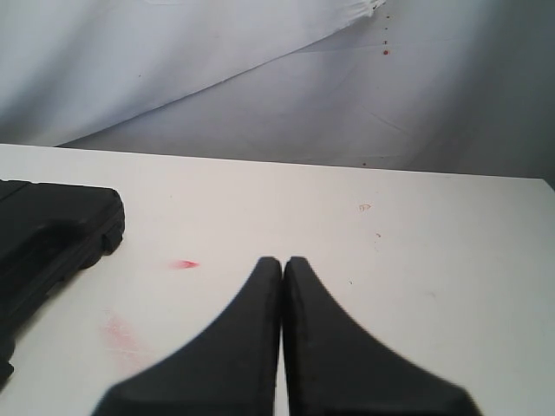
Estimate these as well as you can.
Which sits closer to the camera, the point at x=547, y=255 or the point at x=244, y=347, in this frame?
point at x=244, y=347
Using depth, how far is the point at x=48, y=143 from the point at x=244, y=347 (centimetres)? Number only.
110.4
How distant is the point at x=547, y=255 from the point at x=309, y=324 (centimetres)? Number only.
52.7
For this photo, is the point at x=309, y=324 or the point at x=299, y=36 closer to the camera?
point at x=309, y=324
Calculate the distance from the point at x=299, y=36 to the point at x=264, y=225. In centimetres, please. Number only.
49.8
Need depth of the point at x=264, y=225 from the camera. In centimetres, please. Number only.
54.5
From where this photo was taken, how far away is the point at x=48, y=143 (centimetres)? Number only.
102.6
how far away is the point at x=204, y=98 from the camera in this shot
In centimetres, please. Number only.
95.9
